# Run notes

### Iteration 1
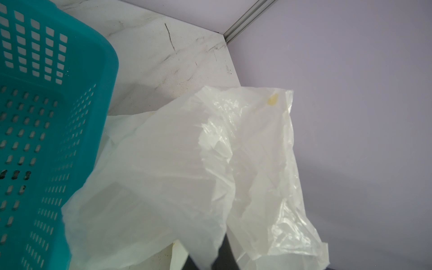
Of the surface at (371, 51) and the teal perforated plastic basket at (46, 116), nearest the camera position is the teal perforated plastic basket at (46, 116).
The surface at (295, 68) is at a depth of 52.4cm.

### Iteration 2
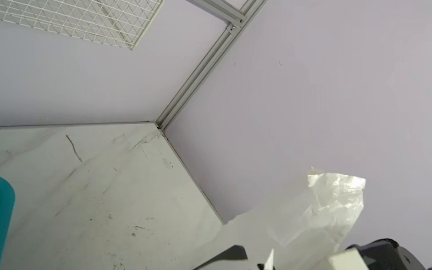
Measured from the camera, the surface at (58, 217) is 56.7cm away.
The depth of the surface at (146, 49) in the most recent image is 70.6cm.
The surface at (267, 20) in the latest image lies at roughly 79.1cm from the camera.
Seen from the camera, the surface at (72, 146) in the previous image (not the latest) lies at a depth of 15.9cm.
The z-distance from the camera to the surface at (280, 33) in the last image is 77.2cm.
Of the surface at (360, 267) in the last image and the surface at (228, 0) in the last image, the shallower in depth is the surface at (360, 267) in the last image.
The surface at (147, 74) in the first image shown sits 32.4cm from the camera.
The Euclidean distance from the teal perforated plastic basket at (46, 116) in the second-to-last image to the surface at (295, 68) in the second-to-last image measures 63.2cm.
